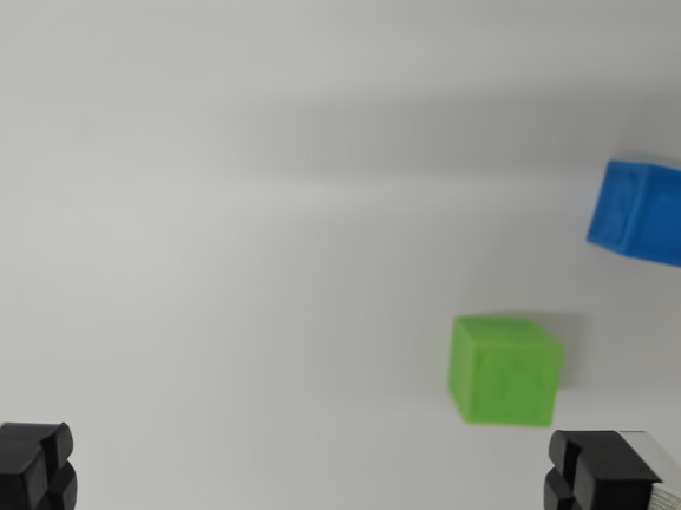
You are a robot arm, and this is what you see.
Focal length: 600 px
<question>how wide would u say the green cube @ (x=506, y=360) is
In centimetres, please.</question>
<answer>7.1 cm</answer>
